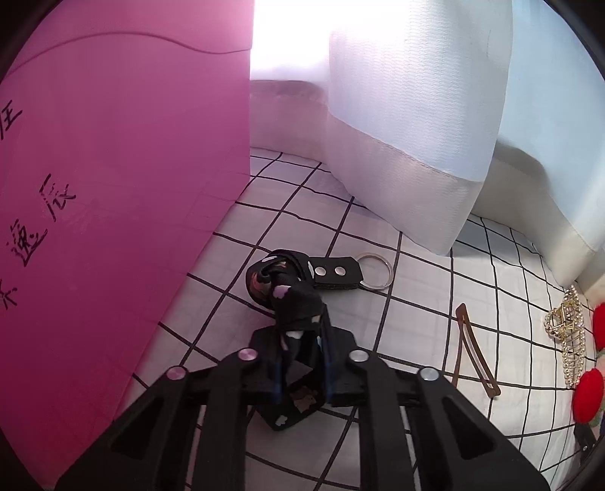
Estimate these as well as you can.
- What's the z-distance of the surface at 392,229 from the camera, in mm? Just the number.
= 172
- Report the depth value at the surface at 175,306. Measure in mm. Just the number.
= 125
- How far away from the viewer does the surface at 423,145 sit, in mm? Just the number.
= 110
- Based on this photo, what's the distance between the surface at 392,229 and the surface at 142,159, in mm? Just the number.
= 168
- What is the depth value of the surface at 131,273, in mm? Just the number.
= 82
